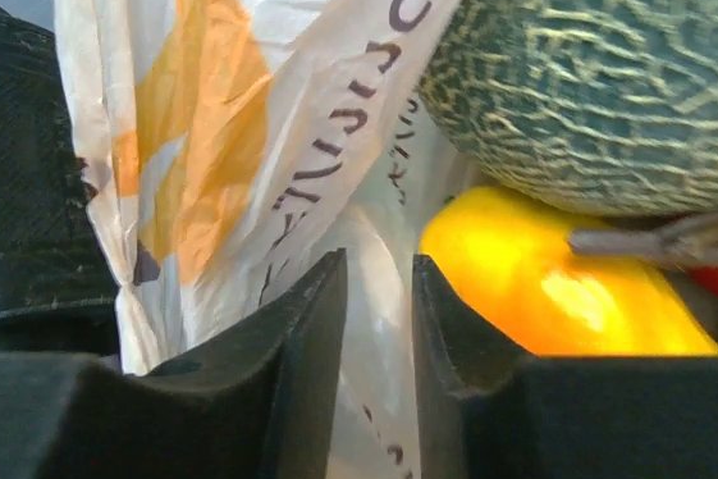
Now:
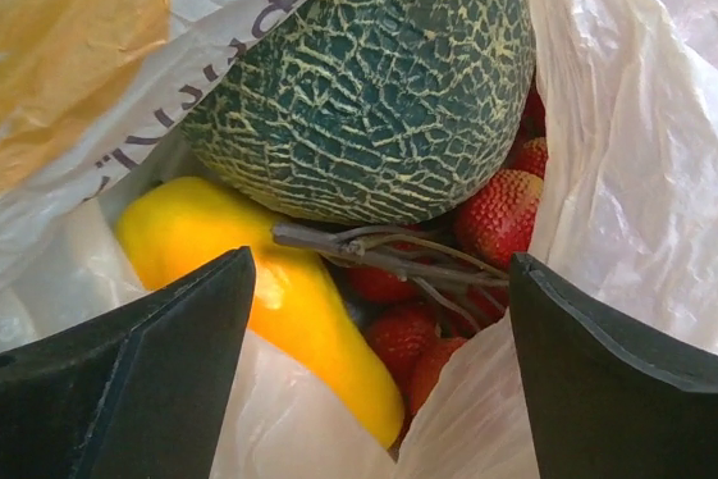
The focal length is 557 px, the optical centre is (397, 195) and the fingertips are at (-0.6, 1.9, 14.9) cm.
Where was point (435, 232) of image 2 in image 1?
out of view
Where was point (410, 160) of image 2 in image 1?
out of view
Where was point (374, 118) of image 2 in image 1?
[670, 75]
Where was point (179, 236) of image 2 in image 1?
[474, 257]
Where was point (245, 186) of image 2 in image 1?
[530, 192]
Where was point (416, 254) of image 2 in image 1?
out of view
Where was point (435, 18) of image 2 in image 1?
out of view
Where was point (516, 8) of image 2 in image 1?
out of view
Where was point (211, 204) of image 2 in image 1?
[502, 216]
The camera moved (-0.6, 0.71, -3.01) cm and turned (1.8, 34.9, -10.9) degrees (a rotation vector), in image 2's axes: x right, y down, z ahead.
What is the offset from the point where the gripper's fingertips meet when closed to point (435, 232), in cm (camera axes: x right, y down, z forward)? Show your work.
In image 1: out of view, so can't triangulate
Depth by eye ≈ 18.9 cm
Right of the camera = (x - centre x) × depth / focal length = (435 - 397) × 18.9 / 557 = 1.3 cm
Down from the camera = (y - centre y) × depth / focal length = (232 - 195) × 18.9 / 557 = 1.3 cm
Offset = (right, down, depth) - fingertips = (1.3, 1.3, 18.9) - (-0.6, 1.9, 14.9) = (1.9, -0.6, 4.0) cm
Would closing now pinch that exact spot? no
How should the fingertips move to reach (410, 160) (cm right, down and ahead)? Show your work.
In image 1: out of view, so can't triangulate
Depth by eye ≈ 14.2 cm
Right of the camera = (x - centre x) × depth / focal length = (410 - 397) × 14.2 / 557 = 0.3 cm
Down from the camera = (y - centre y) × depth / focal length = (160 - 195) × 14.2 / 557 = -0.9 cm
Offset = (right, down, depth) - fingertips = (0.3, -0.9, 14.2) - (-0.6, 1.9, 14.9) = (0.9, -2.8, -0.7) cm
Would closing now pinch that exact spot? no
